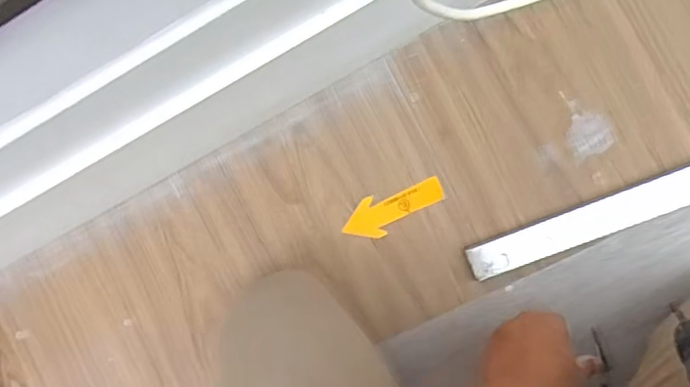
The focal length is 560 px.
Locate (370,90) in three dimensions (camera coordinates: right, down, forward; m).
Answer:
(0.030, -0.122, 0.659)

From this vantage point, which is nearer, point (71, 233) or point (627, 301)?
point (627, 301)

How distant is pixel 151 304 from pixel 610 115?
0.59 m

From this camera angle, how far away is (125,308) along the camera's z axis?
0.70 metres

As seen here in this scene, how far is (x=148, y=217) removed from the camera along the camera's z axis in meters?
0.69

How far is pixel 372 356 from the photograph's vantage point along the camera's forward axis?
53.3 cm

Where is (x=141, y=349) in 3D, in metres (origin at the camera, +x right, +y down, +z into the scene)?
(-0.259, 0.199, 0.701)

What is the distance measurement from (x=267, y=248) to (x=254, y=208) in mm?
52

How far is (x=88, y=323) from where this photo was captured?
0.71m

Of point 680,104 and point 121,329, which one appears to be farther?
point 121,329

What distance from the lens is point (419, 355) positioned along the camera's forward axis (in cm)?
64.6

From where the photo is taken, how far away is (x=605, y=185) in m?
0.62

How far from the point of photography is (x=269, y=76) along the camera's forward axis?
62.8 centimetres

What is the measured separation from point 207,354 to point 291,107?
32.3cm

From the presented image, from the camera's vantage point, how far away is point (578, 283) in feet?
2.06

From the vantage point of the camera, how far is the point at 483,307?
64.2cm

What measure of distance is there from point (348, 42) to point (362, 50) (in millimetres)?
20

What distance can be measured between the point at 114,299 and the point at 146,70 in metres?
0.30

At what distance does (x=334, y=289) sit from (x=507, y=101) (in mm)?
297

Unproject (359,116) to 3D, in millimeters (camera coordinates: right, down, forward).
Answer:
(17, -91, 664)
